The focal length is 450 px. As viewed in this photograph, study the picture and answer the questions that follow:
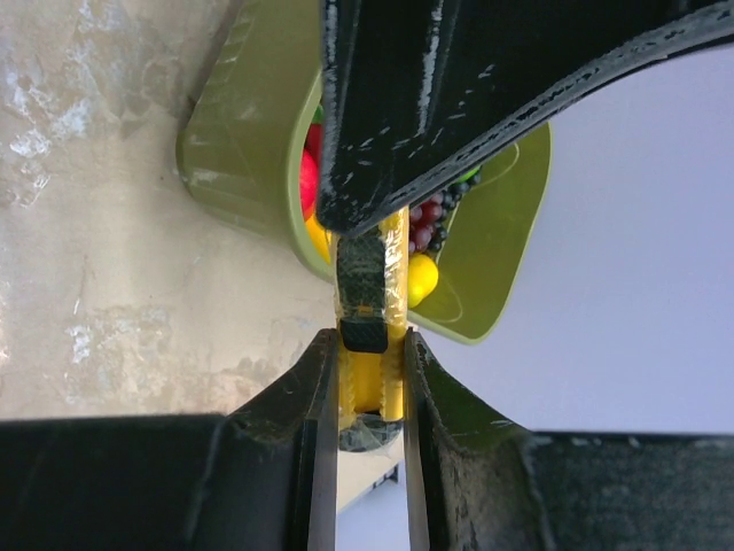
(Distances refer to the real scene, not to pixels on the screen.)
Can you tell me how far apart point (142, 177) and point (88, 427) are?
361 mm

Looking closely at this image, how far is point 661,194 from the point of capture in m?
0.490

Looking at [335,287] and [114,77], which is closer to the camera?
[335,287]

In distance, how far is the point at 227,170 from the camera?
0.965ft

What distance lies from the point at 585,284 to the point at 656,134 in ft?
0.603

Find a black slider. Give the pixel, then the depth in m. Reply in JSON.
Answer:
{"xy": [365, 303], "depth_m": 0.134}

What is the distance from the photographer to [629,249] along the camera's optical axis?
520 millimetres

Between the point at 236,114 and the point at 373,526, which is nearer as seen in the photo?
the point at 236,114

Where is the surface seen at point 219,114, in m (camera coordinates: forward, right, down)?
(0.307, -0.107, -0.115)

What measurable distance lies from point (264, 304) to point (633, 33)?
0.431m

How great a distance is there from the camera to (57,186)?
0.304 metres

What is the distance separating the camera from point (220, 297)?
42.6 centimetres

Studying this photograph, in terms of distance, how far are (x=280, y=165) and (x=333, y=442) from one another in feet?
0.557

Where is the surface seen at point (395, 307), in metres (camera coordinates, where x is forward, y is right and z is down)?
(0.134, 0.006, 0.007)

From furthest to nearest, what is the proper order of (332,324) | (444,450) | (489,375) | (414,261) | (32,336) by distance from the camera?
(489,375) > (332,324) > (414,261) > (32,336) > (444,450)

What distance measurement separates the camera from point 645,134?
48.9cm

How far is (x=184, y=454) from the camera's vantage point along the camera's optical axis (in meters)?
0.036

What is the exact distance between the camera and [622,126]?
502mm
